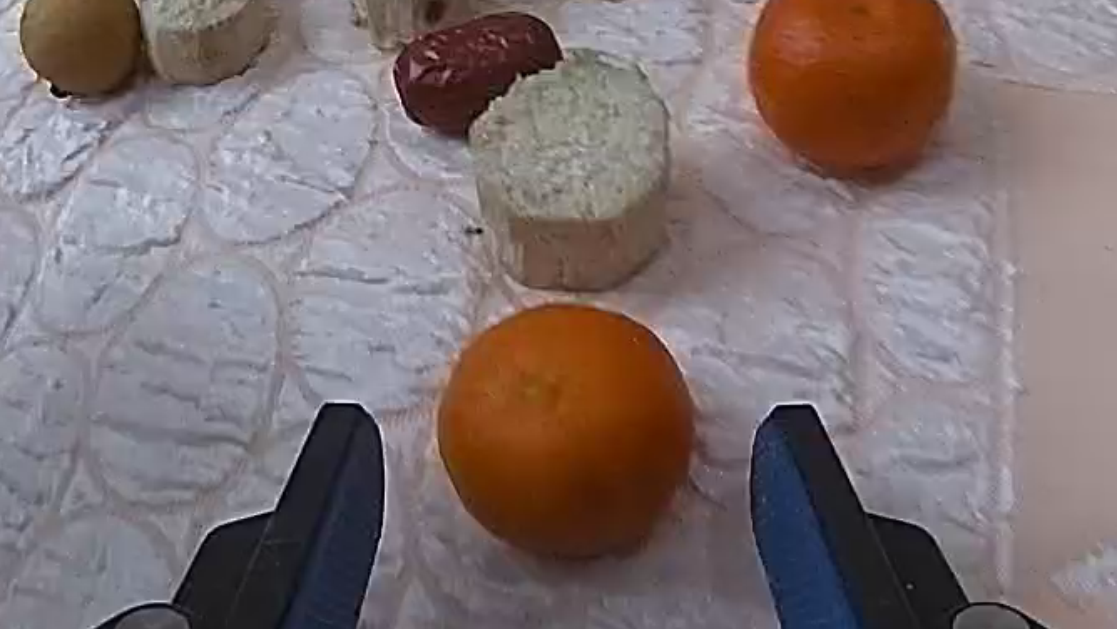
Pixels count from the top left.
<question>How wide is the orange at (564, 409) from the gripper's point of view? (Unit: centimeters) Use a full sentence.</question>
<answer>The real-world width of the orange at (564, 409) is close to 3 cm.</answer>
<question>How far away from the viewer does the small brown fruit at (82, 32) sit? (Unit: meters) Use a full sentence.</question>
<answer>Along the camera's viewing axis, the small brown fruit at (82, 32) is 0.19 m out.</answer>
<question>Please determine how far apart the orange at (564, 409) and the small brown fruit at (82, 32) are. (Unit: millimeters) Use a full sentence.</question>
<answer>The distance separating the orange at (564, 409) and the small brown fruit at (82, 32) is roughly 132 mm.</answer>
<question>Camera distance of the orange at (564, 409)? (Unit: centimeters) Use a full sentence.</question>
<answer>The z-distance from the camera to the orange at (564, 409) is 12 cm.</answer>
